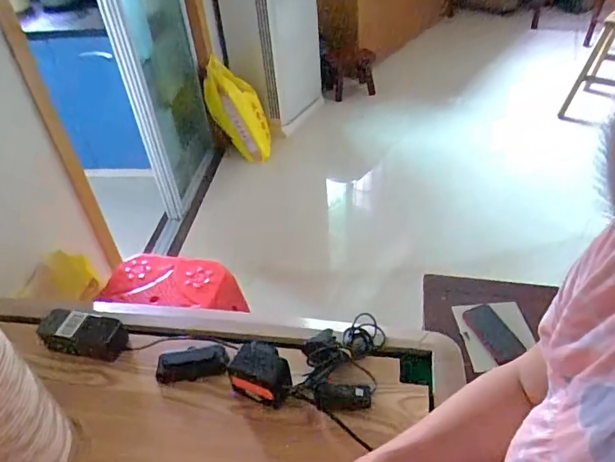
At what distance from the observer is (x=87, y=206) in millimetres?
1483

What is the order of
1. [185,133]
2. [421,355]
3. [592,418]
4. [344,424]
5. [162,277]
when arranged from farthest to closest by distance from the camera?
[185,133] → [162,277] → [421,355] → [344,424] → [592,418]

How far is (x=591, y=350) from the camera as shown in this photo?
0.32 meters

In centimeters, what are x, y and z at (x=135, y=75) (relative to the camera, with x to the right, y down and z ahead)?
(-74.2, -67.1, 217.5)

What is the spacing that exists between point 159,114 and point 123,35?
516 mm

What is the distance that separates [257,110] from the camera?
101.80 inches

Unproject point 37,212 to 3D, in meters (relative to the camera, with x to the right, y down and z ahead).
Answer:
(-0.767, -0.051, 1.430)

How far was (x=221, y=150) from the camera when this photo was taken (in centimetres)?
278.2

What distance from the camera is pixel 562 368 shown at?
0.35 meters

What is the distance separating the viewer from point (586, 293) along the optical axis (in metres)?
0.33

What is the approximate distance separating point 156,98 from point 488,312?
1783 mm

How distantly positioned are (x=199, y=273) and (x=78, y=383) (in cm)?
44.7

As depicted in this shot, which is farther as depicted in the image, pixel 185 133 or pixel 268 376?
pixel 185 133

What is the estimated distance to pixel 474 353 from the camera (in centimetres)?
119.9

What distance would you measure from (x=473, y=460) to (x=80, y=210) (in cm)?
132.6

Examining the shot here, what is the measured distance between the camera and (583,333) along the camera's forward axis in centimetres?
33.3

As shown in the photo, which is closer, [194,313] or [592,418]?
[592,418]

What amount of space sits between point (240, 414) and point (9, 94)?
977 mm

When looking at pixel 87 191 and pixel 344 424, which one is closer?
pixel 344 424

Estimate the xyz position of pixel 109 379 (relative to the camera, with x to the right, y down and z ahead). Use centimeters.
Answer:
(-30.8, 23.1, 78.4)

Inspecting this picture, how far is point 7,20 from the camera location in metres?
1.17

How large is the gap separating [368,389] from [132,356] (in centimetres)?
37.9

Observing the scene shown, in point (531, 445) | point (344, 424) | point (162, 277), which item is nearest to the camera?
point (531, 445)
